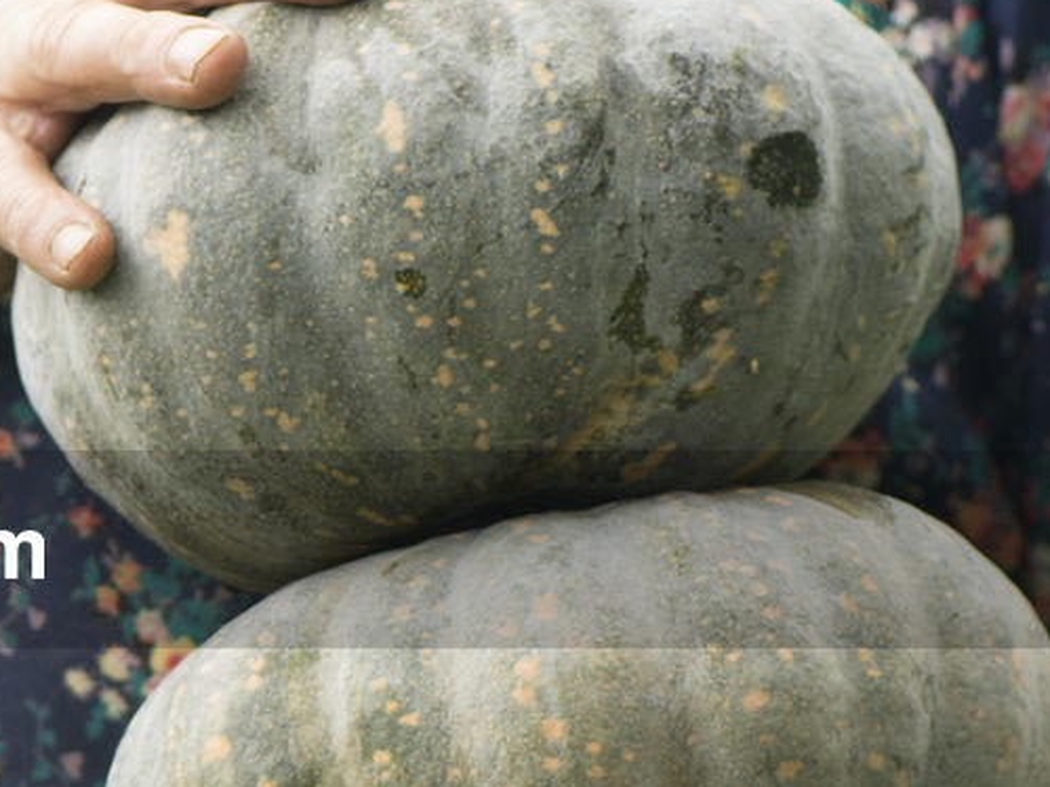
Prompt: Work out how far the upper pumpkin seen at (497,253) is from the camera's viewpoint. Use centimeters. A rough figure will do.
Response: I'd say 76 cm.

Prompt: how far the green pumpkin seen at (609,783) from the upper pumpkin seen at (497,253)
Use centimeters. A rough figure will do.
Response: Best guess: 11 cm.

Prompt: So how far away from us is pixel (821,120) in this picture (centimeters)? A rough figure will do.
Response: 78 cm from the camera.

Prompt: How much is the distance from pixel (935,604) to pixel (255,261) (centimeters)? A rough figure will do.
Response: I'd say 16 cm.

